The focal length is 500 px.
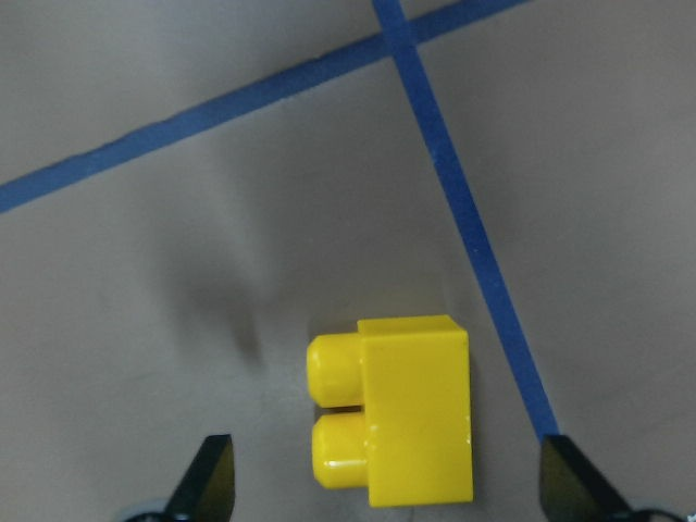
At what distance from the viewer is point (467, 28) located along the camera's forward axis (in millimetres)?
195

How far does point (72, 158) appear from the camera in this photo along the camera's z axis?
0.194 m

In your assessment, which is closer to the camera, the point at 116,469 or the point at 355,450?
the point at 355,450

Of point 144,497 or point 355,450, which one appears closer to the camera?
point 355,450

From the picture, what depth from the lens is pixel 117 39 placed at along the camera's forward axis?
0.627ft

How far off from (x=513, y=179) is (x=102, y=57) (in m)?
0.166

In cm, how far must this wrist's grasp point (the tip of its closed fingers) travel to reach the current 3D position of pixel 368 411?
2.2

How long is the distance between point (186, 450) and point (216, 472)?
0.089 metres

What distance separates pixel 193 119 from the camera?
0.194m

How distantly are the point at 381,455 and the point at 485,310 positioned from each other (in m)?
0.071

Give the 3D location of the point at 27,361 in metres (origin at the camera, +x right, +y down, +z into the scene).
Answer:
(-0.129, 0.039, 0.201)

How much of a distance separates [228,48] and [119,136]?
5.4cm

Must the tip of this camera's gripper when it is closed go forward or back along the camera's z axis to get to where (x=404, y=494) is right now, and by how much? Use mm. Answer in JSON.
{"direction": "forward", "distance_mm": 22}

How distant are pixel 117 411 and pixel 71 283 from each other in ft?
0.180

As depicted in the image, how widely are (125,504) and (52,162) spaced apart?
0.463ft

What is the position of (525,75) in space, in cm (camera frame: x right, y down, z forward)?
(6.9, -7.4, 19.8)

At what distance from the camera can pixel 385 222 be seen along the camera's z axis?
20.1 cm

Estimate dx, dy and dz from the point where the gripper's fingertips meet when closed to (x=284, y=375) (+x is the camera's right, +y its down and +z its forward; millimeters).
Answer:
(-40, -11, 46)

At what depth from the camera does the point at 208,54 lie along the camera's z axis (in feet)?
0.632

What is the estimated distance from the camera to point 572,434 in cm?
21.3

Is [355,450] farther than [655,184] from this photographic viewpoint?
No

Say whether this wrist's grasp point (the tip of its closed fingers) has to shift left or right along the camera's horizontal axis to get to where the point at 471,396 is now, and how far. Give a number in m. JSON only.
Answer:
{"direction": "right", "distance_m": 0.038}

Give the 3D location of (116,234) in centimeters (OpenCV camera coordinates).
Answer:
(-9.2, -1.1, 19.8)

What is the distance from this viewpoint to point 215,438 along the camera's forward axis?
14.0 centimetres

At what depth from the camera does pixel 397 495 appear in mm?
182
